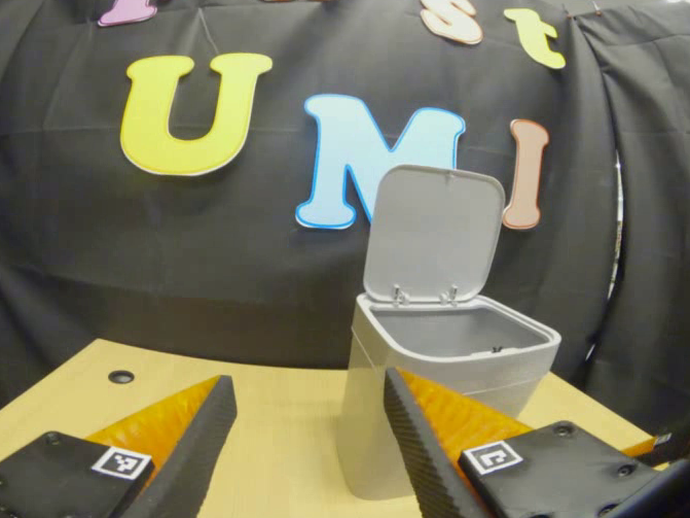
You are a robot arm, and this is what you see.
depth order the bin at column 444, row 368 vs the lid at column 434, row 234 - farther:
The lid.
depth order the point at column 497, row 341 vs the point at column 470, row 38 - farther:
The point at column 470, row 38.
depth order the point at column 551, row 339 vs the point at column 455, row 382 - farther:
The point at column 551, row 339.
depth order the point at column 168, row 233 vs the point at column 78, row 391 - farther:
The point at column 168, row 233.
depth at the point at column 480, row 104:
69.7 cm.
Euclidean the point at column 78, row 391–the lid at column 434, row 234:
73.8 cm.
